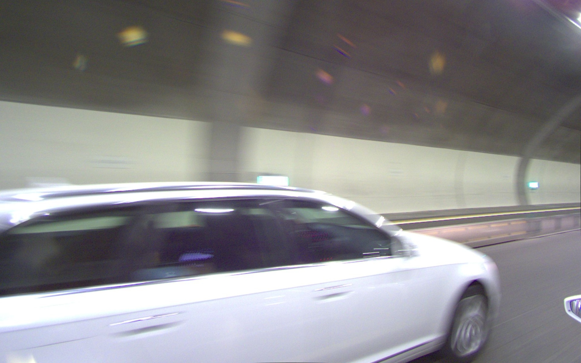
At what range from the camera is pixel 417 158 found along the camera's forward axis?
556 inches

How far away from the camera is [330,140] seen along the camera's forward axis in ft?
37.0

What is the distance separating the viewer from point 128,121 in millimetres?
7841

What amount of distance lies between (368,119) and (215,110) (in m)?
6.00

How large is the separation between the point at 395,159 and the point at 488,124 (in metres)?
6.39

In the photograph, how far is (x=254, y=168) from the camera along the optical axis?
992 cm

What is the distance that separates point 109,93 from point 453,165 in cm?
1546

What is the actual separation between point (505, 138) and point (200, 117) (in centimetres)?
1697

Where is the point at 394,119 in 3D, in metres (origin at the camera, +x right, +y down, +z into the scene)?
(4.22, -2.55, 12.39)

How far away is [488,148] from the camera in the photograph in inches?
659

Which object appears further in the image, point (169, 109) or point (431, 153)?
point (431, 153)

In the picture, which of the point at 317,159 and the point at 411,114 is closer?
the point at 317,159

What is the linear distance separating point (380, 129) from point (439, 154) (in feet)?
14.8

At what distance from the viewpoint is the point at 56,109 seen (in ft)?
23.2

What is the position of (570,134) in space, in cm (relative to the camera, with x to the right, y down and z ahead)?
(1901, -326, 2036)

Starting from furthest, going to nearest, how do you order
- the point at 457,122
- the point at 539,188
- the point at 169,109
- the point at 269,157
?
the point at 539,188 → the point at 457,122 → the point at 269,157 → the point at 169,109

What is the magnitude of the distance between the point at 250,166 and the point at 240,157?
447mm

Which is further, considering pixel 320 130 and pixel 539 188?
pixel 539 188

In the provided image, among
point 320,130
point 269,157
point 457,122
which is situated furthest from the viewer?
point 457,122

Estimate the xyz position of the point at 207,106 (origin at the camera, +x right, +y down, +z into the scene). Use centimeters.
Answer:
(-249, -218, 870)

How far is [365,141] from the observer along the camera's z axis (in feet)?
39.9

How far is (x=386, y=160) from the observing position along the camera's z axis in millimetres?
13080

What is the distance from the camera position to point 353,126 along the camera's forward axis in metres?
11.6
